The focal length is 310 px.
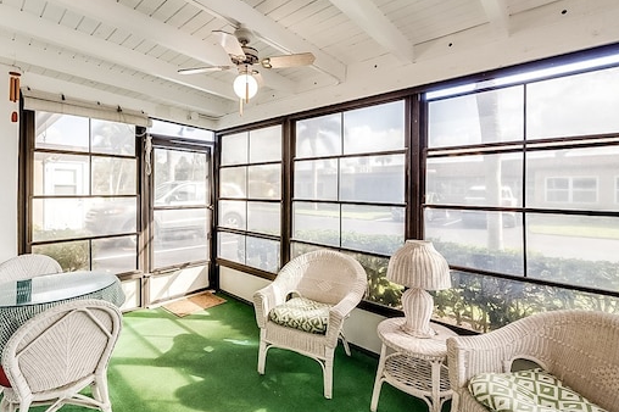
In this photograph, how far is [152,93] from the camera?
319 cm

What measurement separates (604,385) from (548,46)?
6.15 feet

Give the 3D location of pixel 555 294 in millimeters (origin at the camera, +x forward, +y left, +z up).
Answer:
(2097, -1521, -541)

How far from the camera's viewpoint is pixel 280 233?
361 centimetres

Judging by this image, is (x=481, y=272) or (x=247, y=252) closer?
(x=481, y=272)

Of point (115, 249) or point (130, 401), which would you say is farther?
point (115, 249)

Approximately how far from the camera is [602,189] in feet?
6.34

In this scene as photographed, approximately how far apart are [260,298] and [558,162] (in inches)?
87.7

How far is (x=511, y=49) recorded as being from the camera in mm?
2113

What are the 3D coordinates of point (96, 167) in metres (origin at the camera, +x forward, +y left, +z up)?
(3.31, 2.38, 0.43)

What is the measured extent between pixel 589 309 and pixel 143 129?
4.30 metres

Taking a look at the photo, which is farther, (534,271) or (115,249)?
(115,249)

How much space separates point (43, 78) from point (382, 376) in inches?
155

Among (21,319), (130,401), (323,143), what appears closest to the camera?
(21,319)

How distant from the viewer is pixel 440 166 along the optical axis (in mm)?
2515

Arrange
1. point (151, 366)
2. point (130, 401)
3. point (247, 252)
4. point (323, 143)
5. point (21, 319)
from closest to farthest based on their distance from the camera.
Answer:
point (21, 319) < point (130, 401) < point (151, 366) < point (323, 143) < point (247, 252)

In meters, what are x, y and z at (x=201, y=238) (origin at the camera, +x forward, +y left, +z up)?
(4.45, 1.57, -0.45)

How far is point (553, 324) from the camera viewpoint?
186 cm

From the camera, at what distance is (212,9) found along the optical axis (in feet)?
5.51

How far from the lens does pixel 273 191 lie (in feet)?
12.4

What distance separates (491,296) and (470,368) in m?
0.77

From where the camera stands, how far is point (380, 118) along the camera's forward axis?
2.83m

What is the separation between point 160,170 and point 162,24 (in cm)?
221
